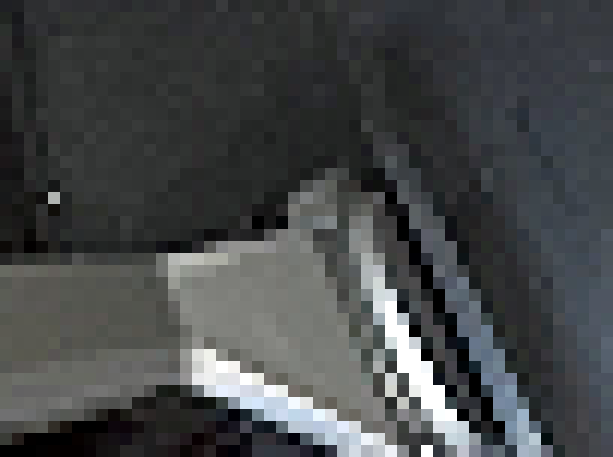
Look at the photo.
1. Say the depth of the spot at column 210, row 354. Use a full sentence.
The z-distance from the camera to the spot at column 210, row 354 is 10.5 inches.
2. Of the spot at column 558, row 18 and the spot at column 42, row 18, which one is farther from the camera? Use a full sentence.
When the spot at column 42, row 18 and the spot at column 558, row 18 are compared by camera distance, the farther is the spot at column 42, row 18.
3. Is the spot at column 486, row 282 more distant from the camera than 8 inches?
yes
